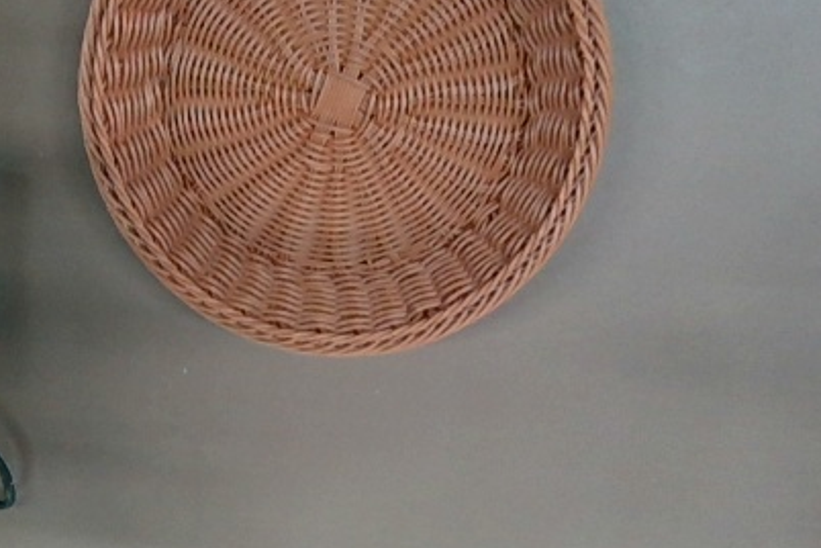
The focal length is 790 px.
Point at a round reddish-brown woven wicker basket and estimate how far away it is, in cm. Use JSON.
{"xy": [346, 64], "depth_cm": 46.7}
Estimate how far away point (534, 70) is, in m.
0.450
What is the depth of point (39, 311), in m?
0.549
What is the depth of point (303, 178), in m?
0.491
